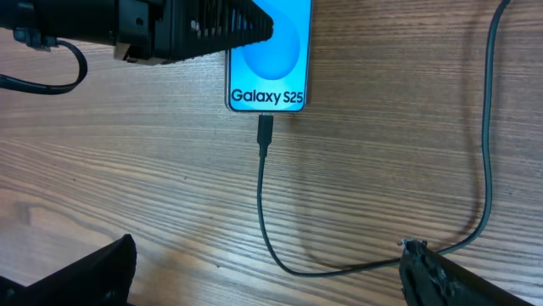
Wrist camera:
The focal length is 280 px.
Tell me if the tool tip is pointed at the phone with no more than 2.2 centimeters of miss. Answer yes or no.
no
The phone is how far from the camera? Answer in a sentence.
The depth is 23.3 centimeters.
